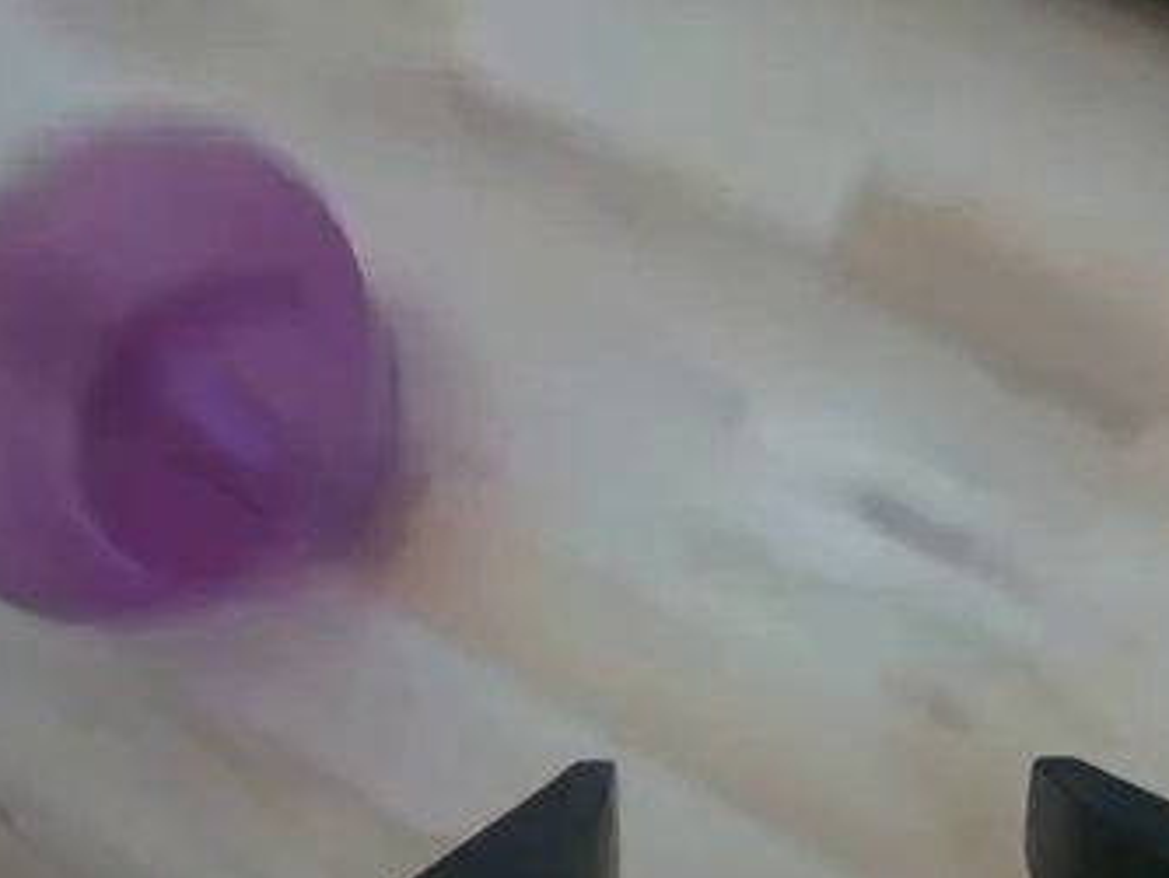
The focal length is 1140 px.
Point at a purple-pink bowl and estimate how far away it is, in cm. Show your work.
Position in the image: (145, 407)
Endpoints: (57, 152), (205, 597)
Apparent size = √((205 − 57)² + (597 − 152)²) = 469 px
Real size ≈ 11.5 cm
Depth = focal length × real size / apparent size = 1140 × 11.5 / 469 = 28.0 cm
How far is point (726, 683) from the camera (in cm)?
27.7
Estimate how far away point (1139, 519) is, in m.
0.271
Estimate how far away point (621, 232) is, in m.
0.295
